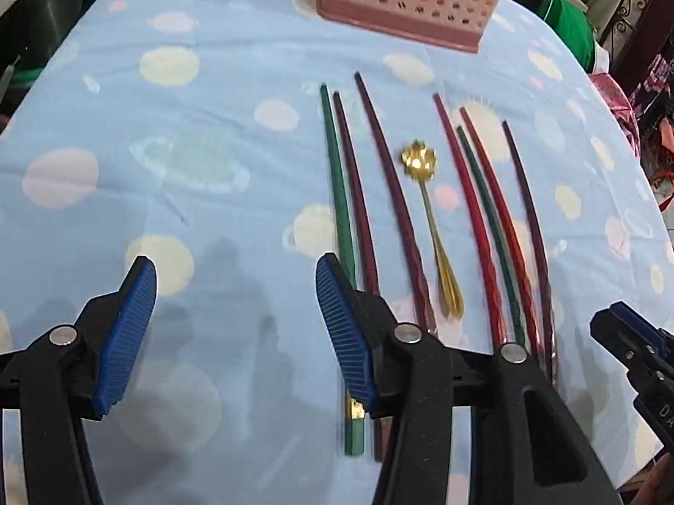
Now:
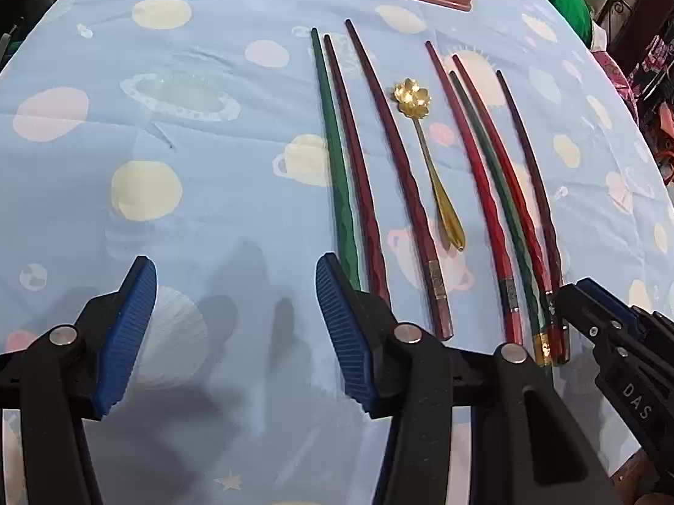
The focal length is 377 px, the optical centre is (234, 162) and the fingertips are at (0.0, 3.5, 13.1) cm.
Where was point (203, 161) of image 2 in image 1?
[215, 235]
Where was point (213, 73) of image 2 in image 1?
[223, 137]
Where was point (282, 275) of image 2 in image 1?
[290, 346]
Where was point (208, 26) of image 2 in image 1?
[217, 82]
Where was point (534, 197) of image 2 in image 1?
[533, 254]
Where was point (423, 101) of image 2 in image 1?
[430, 164]
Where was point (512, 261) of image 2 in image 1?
[508, 324]
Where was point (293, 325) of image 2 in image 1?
[298, 390]
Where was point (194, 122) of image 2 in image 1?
[205, 193]
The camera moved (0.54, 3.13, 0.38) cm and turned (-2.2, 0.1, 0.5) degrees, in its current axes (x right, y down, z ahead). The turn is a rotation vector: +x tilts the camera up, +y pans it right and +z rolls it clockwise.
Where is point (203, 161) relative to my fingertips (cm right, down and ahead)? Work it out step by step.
Same point in image 1: (215, 235)
Lens distortion: small
With the camera's turn undone = (215, 235) rotated by (2.2, -0.1, -0.5) degrees = (215, 220)
Shift in y = 220 − 161 = 59 px
Pixels from centre = 220 − 162 = 58 px
Depth = (focal length × move down − pixels from centre × move ahead) ÷ shift = (377 × 3.13 − 58 × 0.38) ÷ 59 = (1180.01 − 22.04) ÷ 59 = 1157.97 ÷ 59 = 19.6 cm
Right of the camera = (x − centre x) × depth ÷ focal length = (203 − 234) × 19.6 ÷ 377 = -1.6 cm
Down from the camera = (y − centre y) × depth ÷ focal length = (161 − 162) × 19.6 ÷ 377 = -0.1 cm
From the fingertips = (right, down, depth) − fingertips = (-1.6, -0.1, 19.6) − (0.0, 3.5, 13.1) = (-1.6, -3.6, 6.5) cm
Would the fingertips close on that exact spot? no
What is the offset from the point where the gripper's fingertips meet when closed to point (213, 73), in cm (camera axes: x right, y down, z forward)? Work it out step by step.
Same point in image 1: (223, 137)
Lens distortion: small
With the camera's turn undone = (223, 137) rotated by (2.2, -0.1, -0.5) degrees = (222, 123)
Shift in y = 123 − 73 = 50 px
Pixels from centre = 123 − 162 = -39 px
Depth = (focal length × move down − pixels from centre × move ahead) ÷ shift = (377 × 3.13 − (-39) × 0.38) ÷ 50 = (1180.01 − (-14.82)) ÷ 50 = 1194.83 ÷ 50 = 23.9 cm
Right of the camera ≈ -1.3 cm
Down from the camera ≈ -5.8 cm
From the fingertips = (right, down, depth) − fingertips = (-1.3, -5.8, 23.9) − (0.0, 3.5, 13.1) = (-1.3, -9.3, 10.8) cm
Would the fingertips close on that exact spot? no
